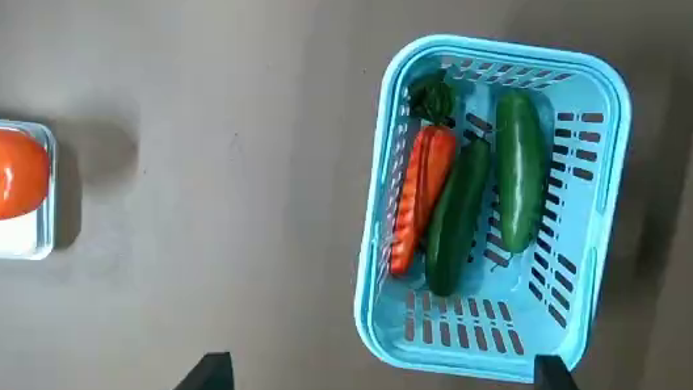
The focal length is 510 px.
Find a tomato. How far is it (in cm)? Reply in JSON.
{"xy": [21, 159], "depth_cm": 47.0}
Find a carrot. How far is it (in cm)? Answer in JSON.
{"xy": [432, 155], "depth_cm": 51.2}
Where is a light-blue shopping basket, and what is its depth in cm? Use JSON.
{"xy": [516, 309], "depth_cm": 53.7}
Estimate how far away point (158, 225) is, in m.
0.564
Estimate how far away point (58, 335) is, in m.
0.580
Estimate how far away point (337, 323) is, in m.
0.582
